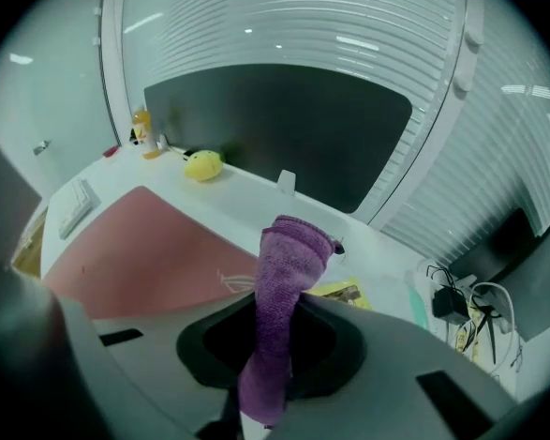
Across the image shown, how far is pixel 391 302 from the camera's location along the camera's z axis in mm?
172

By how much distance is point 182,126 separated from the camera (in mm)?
349

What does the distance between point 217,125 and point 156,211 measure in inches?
9.52

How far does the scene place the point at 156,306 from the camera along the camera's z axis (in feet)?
0.451

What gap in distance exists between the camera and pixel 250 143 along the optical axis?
0.290 metres

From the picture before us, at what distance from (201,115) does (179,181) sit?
179 mm

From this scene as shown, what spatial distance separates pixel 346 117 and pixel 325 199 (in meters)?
0.159

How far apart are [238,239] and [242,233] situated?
15 millimetres

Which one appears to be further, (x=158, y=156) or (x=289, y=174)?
(x=158, y=156)

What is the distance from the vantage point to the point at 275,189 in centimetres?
33.3

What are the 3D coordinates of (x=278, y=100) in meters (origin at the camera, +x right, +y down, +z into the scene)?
(0.006, -0.206, 0.206)

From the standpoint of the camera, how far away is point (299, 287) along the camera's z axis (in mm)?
87

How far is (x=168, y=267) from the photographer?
177 millimetres

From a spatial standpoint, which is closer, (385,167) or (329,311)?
(329,311)

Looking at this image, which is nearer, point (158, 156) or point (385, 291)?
point (385, 291)

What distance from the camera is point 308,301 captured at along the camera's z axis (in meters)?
0.080

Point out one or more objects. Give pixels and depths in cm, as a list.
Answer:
- cloth (281,295): 8.3 cm

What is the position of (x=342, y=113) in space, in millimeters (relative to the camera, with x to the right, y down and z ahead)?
(102, -162, 176)
